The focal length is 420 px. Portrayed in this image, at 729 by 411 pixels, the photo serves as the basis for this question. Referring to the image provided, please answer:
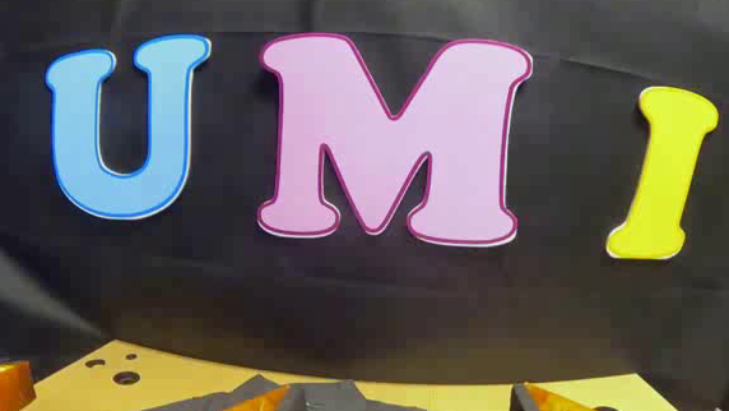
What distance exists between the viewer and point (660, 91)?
1.472 feet

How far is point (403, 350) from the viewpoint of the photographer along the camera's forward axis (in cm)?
59.9

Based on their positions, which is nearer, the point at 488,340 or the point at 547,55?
the point at 547,55

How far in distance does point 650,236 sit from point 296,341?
58.3cm

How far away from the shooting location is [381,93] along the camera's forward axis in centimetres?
48.2

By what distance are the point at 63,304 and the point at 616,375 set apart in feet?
3.44

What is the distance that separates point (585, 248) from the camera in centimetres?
52.7

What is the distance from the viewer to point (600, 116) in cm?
46.9

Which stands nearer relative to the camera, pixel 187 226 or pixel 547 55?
pixel 547 55

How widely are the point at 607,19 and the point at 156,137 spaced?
634 mm

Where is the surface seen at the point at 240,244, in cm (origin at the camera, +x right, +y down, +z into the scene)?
(-17.6, 6.1, 55.7)

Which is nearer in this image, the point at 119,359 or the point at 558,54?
the point at 558,54

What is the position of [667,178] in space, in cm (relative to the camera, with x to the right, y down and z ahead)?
(44.2, -5.0, 48.2)

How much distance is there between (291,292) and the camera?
579 mm

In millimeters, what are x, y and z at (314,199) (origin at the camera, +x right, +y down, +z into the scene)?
(-66, -9, 530)

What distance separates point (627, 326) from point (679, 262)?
6.00 inches

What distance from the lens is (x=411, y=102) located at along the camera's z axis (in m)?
0.48

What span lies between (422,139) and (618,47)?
31.0 cm

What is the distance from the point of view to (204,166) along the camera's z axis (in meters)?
0.53

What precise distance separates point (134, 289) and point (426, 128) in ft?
1.78

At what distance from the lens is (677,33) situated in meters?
0.42
